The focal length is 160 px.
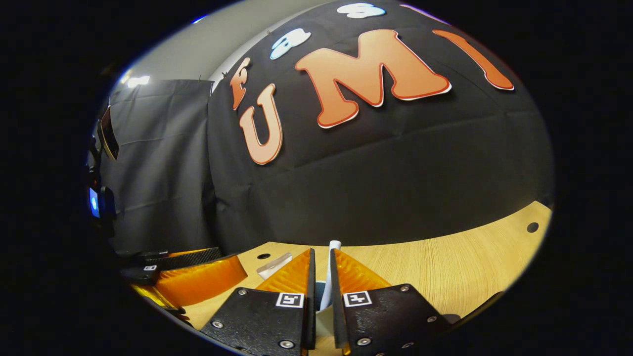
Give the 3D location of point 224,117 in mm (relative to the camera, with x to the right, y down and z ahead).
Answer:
(-549, -528, 794)

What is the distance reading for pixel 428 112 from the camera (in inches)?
10.60

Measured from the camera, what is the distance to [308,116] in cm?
47.6

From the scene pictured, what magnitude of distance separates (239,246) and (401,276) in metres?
0.94

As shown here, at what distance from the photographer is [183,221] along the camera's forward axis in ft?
2.66

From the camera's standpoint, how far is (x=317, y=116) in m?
0.45

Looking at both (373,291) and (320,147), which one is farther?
(320,147)

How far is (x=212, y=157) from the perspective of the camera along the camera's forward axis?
87.4 cm

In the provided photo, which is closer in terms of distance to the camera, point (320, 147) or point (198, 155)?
point (320, 147)

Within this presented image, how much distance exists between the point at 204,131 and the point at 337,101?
962 mm

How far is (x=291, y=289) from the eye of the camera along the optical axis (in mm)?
81

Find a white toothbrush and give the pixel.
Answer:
(326, 292)

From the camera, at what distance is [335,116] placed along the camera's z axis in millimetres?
419

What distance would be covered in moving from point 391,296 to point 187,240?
1207 mm

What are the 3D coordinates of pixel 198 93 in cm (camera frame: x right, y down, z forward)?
(-92.2, -90.6, 79.8)

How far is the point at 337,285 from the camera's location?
8.5cm

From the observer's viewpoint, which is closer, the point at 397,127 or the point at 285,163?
the point at 397,127

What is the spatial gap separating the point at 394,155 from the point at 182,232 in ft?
4.11
